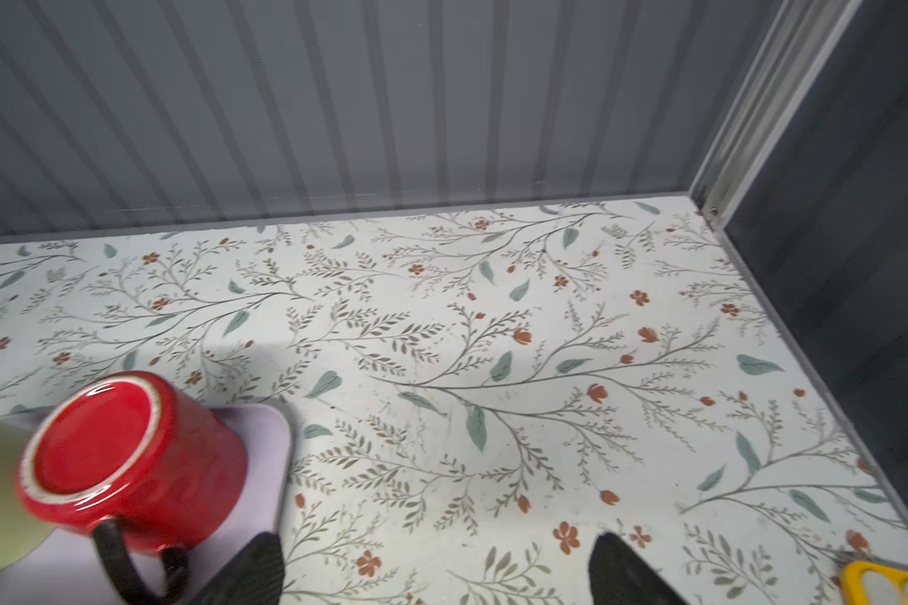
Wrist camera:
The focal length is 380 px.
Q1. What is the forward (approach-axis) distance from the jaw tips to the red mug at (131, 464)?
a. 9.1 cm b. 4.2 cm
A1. a.

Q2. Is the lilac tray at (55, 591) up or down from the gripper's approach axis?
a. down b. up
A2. a.

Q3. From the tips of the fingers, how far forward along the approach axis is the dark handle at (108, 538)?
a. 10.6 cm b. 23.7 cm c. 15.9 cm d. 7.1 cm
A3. d.

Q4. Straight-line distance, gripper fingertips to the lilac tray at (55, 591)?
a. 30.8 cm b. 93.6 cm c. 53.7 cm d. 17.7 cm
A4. a.

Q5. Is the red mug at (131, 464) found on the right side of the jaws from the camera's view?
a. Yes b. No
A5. b.

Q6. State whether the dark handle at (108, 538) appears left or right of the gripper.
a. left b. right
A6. a.

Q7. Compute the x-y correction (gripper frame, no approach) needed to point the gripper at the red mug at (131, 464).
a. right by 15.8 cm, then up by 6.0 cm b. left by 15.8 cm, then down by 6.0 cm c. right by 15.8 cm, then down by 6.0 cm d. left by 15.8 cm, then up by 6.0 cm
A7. b.

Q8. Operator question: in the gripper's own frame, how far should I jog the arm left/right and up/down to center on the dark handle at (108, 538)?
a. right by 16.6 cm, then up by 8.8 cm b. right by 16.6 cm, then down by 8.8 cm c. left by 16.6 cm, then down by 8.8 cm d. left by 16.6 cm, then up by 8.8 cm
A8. c.

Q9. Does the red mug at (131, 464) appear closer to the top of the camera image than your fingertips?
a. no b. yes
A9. b.

